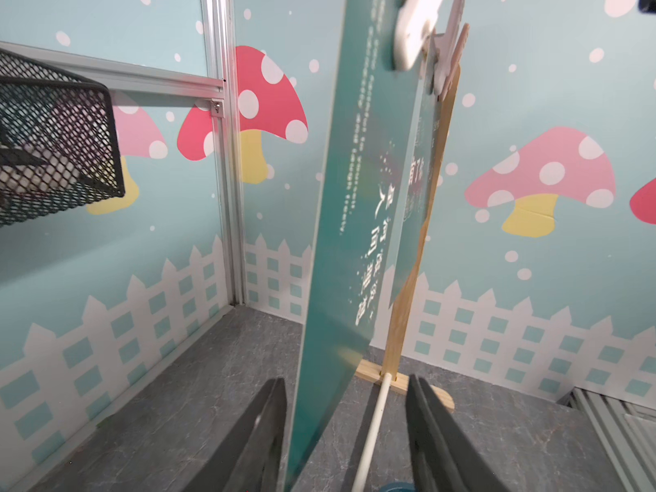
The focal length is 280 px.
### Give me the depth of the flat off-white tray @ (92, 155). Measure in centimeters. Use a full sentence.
I can't tell, because I don't see any flat off-white tray.

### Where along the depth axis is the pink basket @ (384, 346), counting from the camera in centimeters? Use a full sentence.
I don't see a pink basket.

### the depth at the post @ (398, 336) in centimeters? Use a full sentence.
The post @ (398, 336) has a depth from the camera of 43.9 centimeters.

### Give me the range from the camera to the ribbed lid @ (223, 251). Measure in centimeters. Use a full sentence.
I can't find the ribbed lid in this picture.

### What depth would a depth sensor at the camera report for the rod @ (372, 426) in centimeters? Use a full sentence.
The rod @ (372, 426) is at a depth of 39.8 centimeters.

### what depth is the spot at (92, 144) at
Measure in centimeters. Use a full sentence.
From the lens, the spot at (92, 144) is about 22.0 centimeters away.

